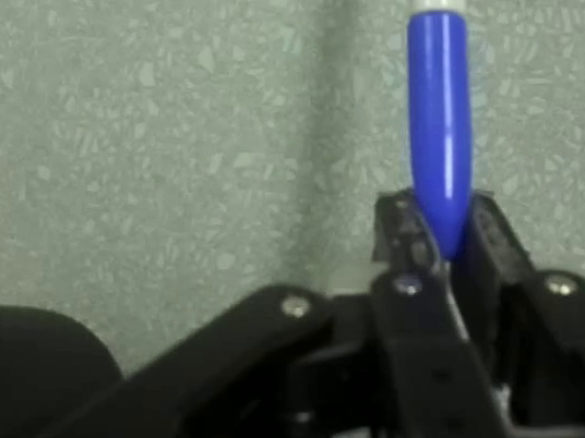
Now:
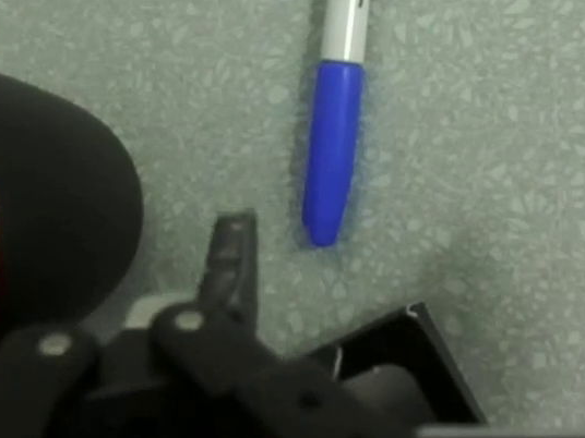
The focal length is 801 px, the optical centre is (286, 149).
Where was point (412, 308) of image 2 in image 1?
out of view
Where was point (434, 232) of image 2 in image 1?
hidden
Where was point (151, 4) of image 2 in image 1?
[96, 202]
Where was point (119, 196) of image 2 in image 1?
[97, 393]
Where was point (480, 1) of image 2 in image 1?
[383, 139]
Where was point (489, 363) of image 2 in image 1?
out of view
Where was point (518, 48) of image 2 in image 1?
hidden
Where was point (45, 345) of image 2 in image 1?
on the gripper
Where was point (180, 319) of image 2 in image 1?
on the gripper
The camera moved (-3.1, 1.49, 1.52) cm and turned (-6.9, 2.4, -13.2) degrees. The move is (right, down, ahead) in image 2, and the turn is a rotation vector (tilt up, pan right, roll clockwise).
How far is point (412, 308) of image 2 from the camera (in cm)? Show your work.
Match in image 1: out of view, so can't triangulate
Depth ≈ 21.7 cm
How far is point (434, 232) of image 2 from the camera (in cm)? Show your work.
Match in image 1: hidden, so can't triangulate
Depth ≈ 22.2 cm
